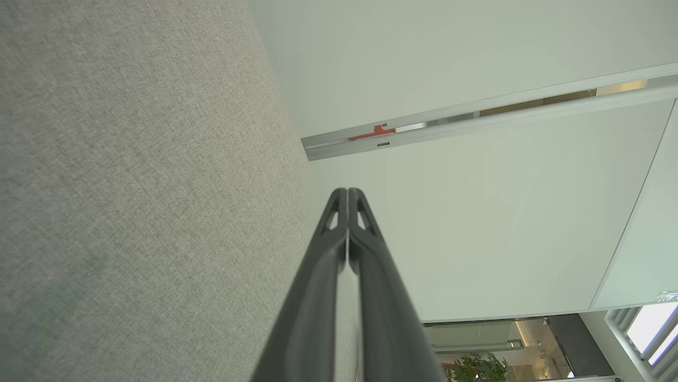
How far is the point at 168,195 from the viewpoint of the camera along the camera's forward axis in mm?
172

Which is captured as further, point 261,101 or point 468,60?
point 468,60

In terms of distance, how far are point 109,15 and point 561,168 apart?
3.172 feet

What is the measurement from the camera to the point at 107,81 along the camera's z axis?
0.145m

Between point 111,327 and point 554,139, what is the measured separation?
91.5 cm

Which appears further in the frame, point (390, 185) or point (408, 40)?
point (390, 185)

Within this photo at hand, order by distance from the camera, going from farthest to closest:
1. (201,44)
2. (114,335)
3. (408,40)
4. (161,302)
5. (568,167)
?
(568,167)
(408,40)
(201,44)
(161,302)
(114,335)

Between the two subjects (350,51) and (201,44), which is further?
(350,51)

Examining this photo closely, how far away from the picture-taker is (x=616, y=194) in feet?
2.415

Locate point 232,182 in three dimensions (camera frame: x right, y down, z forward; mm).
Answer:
(-97, 1, 235)

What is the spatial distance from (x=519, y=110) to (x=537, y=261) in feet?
1.939

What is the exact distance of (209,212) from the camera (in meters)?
0.204

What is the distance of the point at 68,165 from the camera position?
122 millimetres

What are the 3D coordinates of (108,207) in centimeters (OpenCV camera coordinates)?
(-12.6, 1.4, 13.7)

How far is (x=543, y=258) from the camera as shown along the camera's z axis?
896 mm

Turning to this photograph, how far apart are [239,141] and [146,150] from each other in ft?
0.327

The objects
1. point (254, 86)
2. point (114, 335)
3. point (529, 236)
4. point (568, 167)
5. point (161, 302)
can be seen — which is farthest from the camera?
point (529, 236)

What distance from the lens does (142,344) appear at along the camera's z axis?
0.144 metres

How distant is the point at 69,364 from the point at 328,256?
0.146 metres

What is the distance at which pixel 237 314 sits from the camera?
0.217 metres

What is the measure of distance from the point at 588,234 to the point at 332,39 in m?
1.009

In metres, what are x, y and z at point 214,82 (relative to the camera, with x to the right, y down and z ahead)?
(-0.114, -0.091, 0.236)

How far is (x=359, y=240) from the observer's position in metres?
0.077
